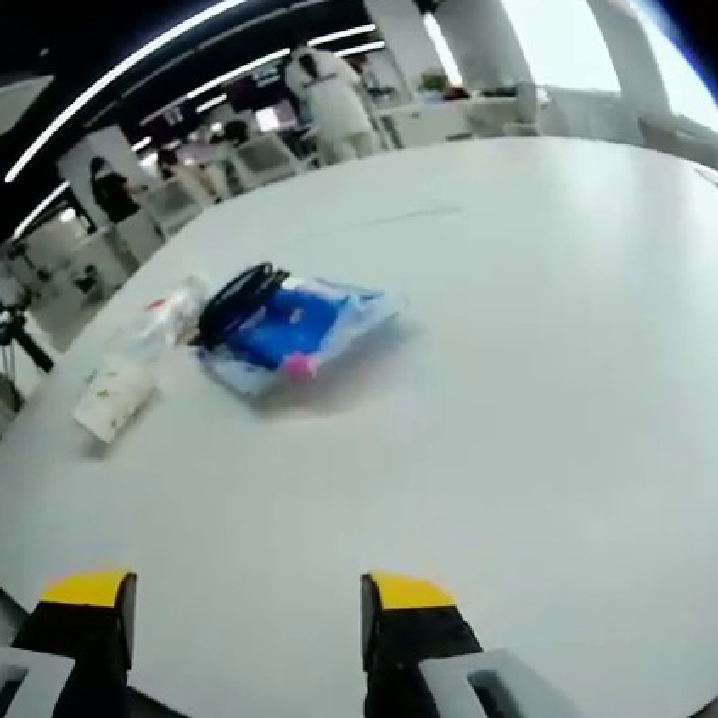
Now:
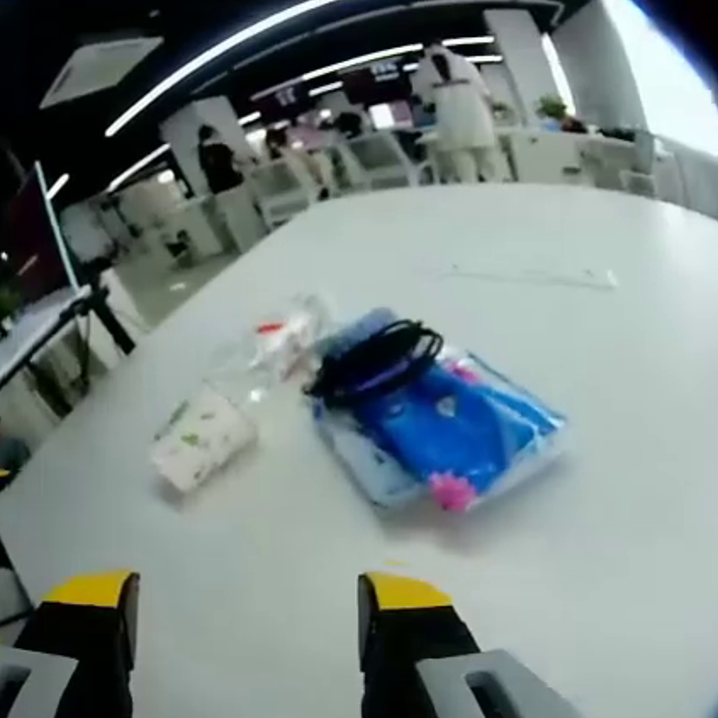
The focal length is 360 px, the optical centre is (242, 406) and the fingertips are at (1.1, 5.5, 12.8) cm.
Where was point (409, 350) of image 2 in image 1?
[261, 284]
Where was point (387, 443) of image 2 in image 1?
[254, 356]
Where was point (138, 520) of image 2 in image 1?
[71, 479]
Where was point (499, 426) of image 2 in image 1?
[335, 314]
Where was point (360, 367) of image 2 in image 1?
[226, 310]
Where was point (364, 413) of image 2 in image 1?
[234, 342]
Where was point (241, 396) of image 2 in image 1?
[140, 360]
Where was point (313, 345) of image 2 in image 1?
[194, 310]
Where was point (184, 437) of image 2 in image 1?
[98, 394]
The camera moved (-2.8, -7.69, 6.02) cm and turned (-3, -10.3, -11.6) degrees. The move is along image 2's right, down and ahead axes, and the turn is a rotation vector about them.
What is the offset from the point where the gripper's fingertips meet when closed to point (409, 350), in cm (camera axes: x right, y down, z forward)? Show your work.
In image 1: (261, 284)
Lens distortion: significant, but it mostly cancels in the depth
Without the rotation = (261, 284) rotated by (3, 10.3, 11.6) degrees = (356, 272)
Disparity in y = 272 - 350 = -78 px
Pixels from centre = 272 - 406 = -134 px
Depth = (focal length × move down - pixels from centre × move ahead) / disparity = (360 × (-7.69) - (-134) × 6.02) / (-78) = (-2768.4 - (-806.68)) / (-78) = -1961.72 / (-78) = 25.2 cm
Right of the camera ≈ 12.9 cm
Down from the camera ≈ -4.3 cm
From the fingertips = (right, down, depth) - fingertips = (12.9, -4.3, 25.2) - (1.1, 5.5, 12.8) = (11.8, -9.8, 12.4) cm
Would the fingertips close on that exact spot? no
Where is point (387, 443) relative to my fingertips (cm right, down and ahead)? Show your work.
In image 1: (254, 356)
Lens distortion: small
Without the rotation = (254, 356) rotated by (3, 10.3, 11.6) degrees = (332, 345)
Disparity in y = 345 - 443 = -98 px
Pixels from centre = 345 - 406 = -61 px
Depth = (focal length × move down - pixels from centre × move ahead) / disparity = (360 × (-7.69) - (-61) × 6.02) / (-98) = (-2768.4 - (-367.22)) / (-98) = -2401.18 / (-98) = 24.5 cm
Right of the camera ≈ 10.5 cm
Down from the camera ≈ 2.7 cm
From the fingertips = (right, down, depth) - fingertips = (10.5, 2.7, 24.5) - (1.1, 5.5, 12.8) = (9.4, -2.8, 11.7) cm
Would the fingertips close on that exact spot? no
